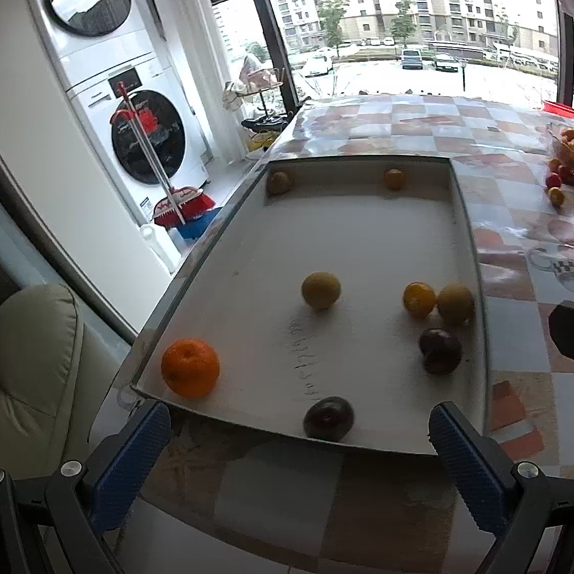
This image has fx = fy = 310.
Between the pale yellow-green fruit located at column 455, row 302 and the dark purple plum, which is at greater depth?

The pale yellow-green fruit

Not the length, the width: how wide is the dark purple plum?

Around 2.6 centimetres

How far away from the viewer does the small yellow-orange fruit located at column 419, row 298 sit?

Around 19.0 centimetres

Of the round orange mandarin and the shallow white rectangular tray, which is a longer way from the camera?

The shallow white rectangular tray

